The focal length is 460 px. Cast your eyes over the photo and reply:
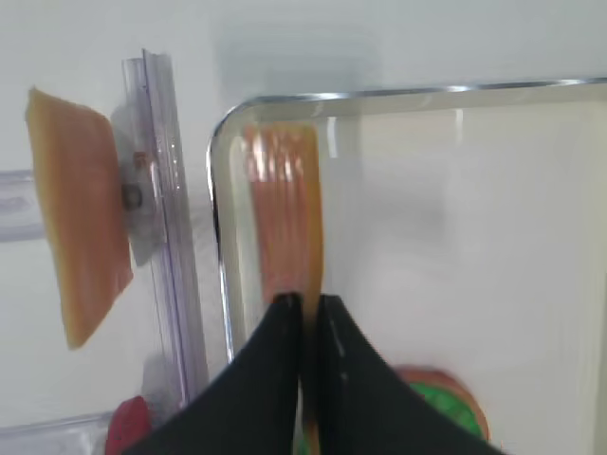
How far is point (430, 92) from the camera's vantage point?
0.814 feet

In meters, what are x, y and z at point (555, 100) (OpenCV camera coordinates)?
(0.143, -0.060, 0.268)

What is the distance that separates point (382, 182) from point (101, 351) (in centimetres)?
17.7

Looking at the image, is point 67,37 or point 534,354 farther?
point 534,354

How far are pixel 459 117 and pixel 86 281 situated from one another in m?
0.204

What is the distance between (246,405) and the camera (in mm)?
70

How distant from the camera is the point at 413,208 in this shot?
0.873ft

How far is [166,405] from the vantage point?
0.262 m

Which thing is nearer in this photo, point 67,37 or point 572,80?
point 67,37

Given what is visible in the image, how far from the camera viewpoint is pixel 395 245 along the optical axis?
0.268 metres

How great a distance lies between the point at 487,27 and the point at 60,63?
21.7 cm

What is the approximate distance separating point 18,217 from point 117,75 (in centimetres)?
8.5

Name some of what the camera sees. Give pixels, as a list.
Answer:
- cheese (285, 213)

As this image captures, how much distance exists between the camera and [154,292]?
0.817 ft

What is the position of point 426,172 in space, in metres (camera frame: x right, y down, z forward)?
(0.069, -0.019, 0.263)

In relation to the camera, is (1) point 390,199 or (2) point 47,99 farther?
(1) point 390,199

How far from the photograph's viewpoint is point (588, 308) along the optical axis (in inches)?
11.67

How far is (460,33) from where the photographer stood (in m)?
0.249
